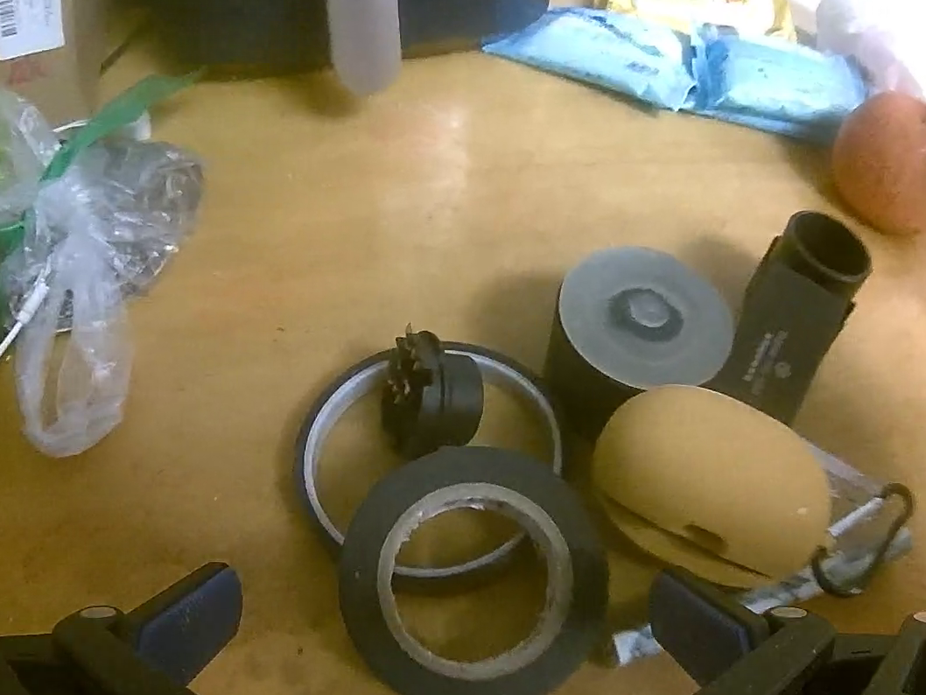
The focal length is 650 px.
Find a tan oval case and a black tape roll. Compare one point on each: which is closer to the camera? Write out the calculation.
Tan oval case: at (716, 488), depth ≈ 15.4 cm
Black tape roll: at (502, 480), depth ≈ 17.6 cm
Compare the depths: 15.4 < 17.6
Closer: tan oval case
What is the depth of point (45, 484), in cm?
20.5
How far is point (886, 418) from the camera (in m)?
0.225
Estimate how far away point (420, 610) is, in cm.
18.9
